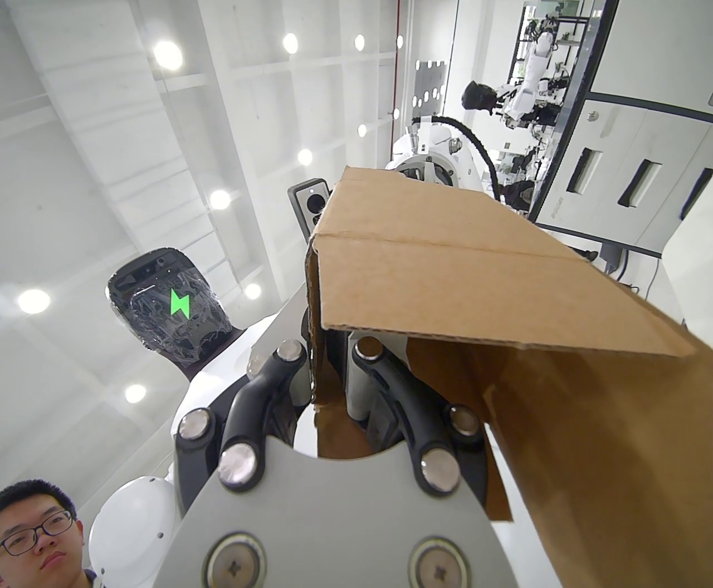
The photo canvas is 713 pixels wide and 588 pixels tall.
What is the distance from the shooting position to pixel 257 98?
398.9 cm

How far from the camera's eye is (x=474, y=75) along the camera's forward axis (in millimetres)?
6102

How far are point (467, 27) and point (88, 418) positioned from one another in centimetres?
982.1

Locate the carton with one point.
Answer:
(446, 277)

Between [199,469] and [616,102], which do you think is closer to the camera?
[199,469]

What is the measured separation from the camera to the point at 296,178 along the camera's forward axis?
5057mm

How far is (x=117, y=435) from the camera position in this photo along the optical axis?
11.091ft

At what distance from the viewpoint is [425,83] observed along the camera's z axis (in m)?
6.737

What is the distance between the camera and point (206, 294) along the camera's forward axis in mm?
479

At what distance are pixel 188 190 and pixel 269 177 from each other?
1491 millimetres

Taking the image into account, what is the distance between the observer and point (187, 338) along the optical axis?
1.470 ft

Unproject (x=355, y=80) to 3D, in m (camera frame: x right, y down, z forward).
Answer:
(0.251, -4.617, 5.775)

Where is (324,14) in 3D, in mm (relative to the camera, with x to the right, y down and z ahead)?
(-356, -5021, 4602)

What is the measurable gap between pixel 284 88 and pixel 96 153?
311.1 centimetres

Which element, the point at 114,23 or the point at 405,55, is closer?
the point at 114,23

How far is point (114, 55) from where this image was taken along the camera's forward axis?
237.8 centimetres

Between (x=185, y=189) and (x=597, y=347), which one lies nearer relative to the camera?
(x=597, y=347)

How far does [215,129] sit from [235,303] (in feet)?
8.622
